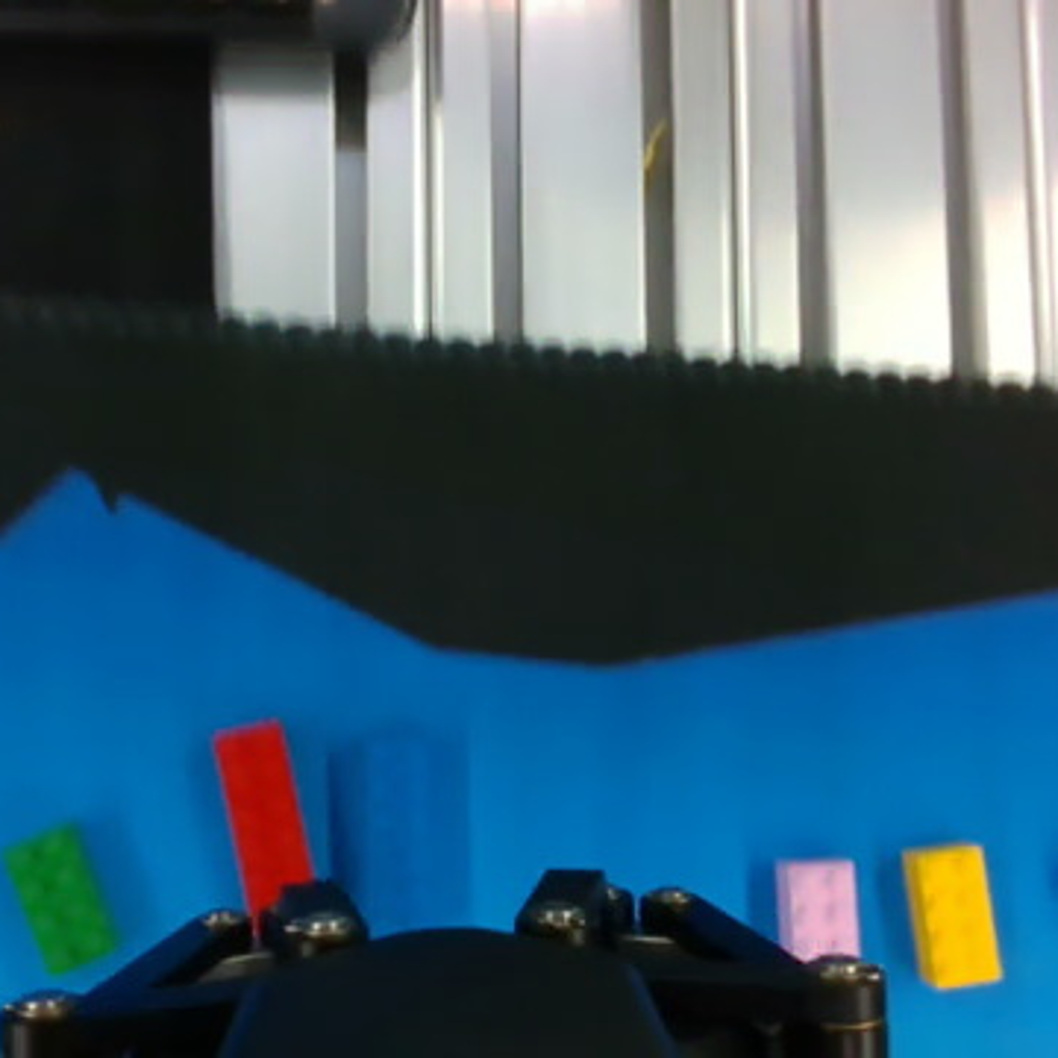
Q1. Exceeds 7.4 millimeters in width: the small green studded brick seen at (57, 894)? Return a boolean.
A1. True

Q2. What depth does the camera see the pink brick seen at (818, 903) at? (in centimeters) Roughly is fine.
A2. 32 centimeters

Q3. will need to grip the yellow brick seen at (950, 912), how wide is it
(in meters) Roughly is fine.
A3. 0.02 meters

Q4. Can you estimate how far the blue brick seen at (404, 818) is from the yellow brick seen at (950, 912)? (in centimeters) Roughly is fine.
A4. 14 centimeters

